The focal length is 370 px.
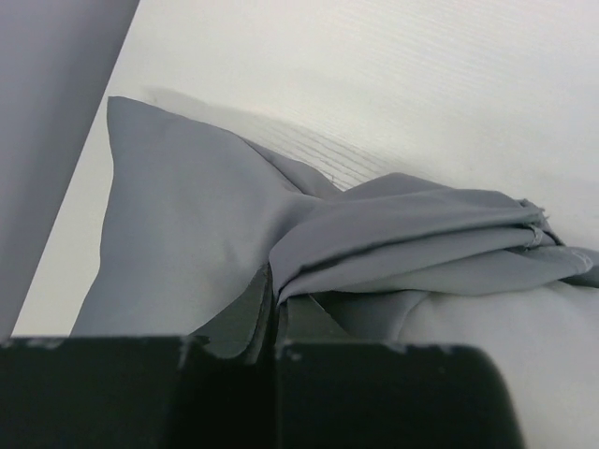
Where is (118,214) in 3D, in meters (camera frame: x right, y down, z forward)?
(-0.122, -0.010, 0.249)

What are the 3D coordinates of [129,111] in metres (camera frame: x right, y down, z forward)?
(-0.119, -0.083, 0.260)

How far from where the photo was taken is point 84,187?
0.297m

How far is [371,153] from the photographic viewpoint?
245 millimetres

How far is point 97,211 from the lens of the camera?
0.295m

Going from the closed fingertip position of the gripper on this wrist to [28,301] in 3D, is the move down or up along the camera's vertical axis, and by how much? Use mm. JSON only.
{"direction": "down", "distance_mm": 46}

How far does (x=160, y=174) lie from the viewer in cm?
24.1

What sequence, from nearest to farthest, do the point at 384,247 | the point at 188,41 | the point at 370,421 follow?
the point at 370,421 < the point at 384,247 < the point at 188,41

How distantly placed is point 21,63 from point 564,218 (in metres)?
0.371

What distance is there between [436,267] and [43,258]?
0.314 m

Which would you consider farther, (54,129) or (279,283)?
(54,129)

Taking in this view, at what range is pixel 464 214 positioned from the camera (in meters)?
0.174

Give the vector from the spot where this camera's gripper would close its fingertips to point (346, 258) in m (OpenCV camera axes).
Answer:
(0.025, -0.005, 0.001)

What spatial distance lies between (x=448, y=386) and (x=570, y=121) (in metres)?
0.254

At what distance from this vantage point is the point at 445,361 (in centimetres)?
3.2

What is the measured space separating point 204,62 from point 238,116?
4.9 centimetres

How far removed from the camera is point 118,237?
247 millimetres

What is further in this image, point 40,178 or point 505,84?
point 40,178

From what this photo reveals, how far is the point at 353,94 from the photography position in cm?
24.6

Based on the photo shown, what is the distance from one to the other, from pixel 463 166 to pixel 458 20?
0.305 ft

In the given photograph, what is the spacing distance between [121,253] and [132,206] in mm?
33

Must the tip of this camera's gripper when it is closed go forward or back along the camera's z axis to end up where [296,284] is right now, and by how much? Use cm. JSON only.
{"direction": "back", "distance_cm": 3.4}

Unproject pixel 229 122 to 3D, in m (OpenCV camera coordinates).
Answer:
(-0.049, -0.077, 0.266)

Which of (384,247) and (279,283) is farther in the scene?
(384,247)

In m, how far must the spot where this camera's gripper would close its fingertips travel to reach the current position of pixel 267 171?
0.092

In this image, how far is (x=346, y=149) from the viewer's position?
249 mm

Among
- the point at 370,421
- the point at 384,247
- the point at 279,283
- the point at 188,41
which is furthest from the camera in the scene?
the point at 188,41
